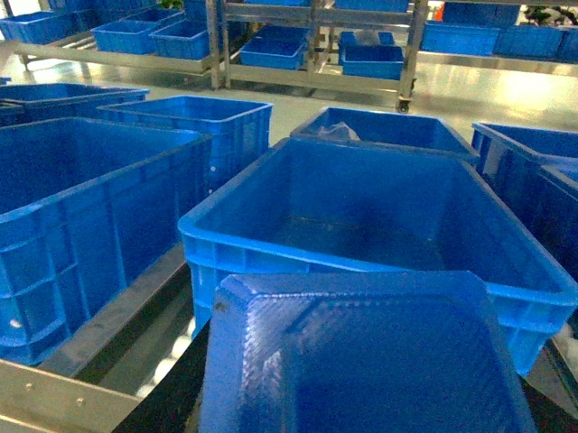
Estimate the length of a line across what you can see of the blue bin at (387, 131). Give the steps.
Real size ≈ 35.1 cm
Endpoints: (309, 119), (468, 144)
Size in the image = √((468 - 309)² + (144 - 119)²) = 161 px
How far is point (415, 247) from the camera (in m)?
0.640
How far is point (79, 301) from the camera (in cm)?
39.4
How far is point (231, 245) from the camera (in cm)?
28.7
